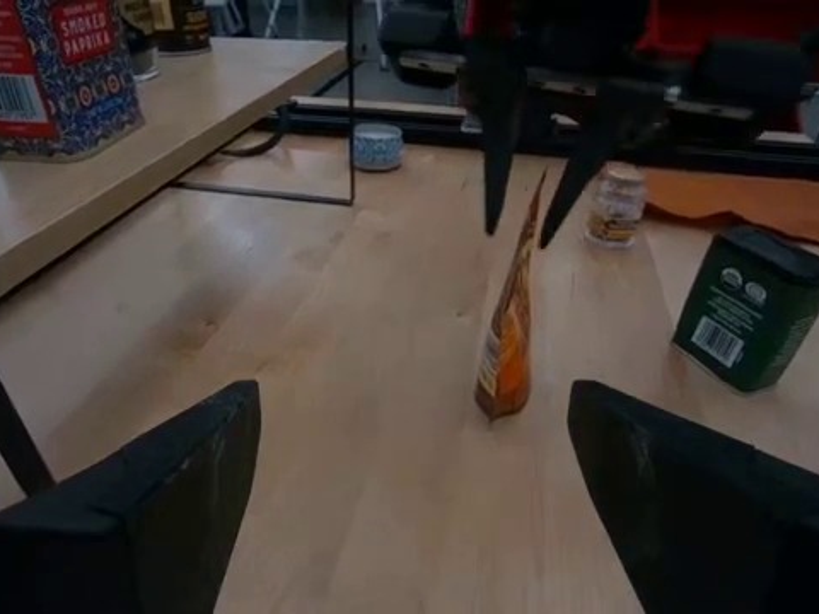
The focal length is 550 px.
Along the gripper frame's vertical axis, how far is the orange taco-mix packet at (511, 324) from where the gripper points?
You'd move 0.046 m down.
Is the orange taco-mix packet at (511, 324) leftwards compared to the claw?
no
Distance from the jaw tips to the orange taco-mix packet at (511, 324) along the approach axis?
I'd say 0.165 m.
